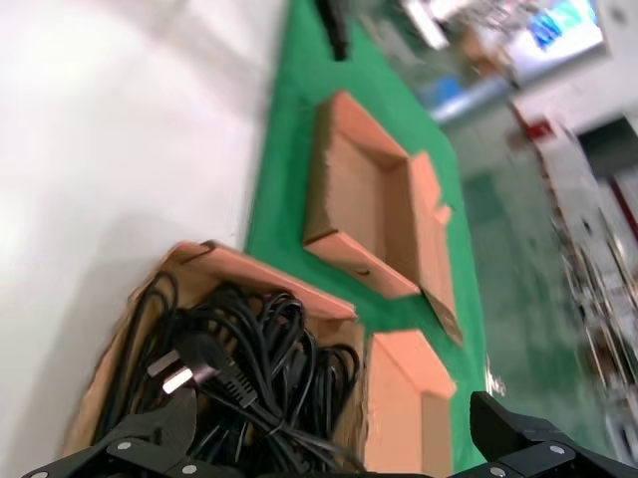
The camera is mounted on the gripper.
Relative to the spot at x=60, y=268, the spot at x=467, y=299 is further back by 0.504 m.
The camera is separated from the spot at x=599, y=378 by 4.351 m.
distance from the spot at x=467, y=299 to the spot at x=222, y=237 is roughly 0.557 m
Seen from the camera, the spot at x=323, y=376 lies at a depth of 0.360 m.
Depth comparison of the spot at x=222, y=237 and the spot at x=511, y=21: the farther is the spot at x=511, y=21.
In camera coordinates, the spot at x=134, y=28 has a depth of 0.386 m.
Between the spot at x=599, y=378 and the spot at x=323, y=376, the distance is 5.275 m.
